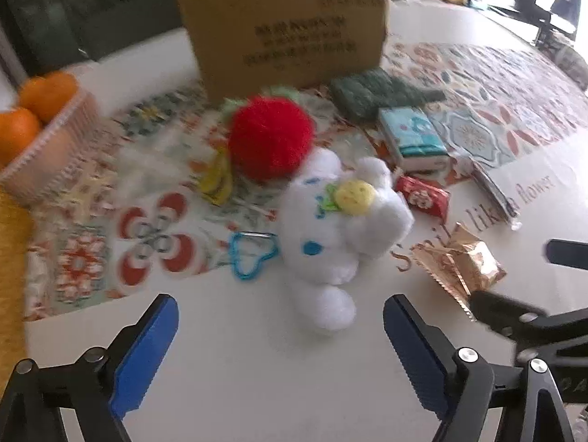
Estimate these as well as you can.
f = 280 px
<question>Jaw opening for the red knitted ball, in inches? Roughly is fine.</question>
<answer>~3 inches</answer>
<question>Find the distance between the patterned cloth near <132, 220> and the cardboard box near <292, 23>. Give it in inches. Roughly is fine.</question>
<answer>~10 inches</answer>
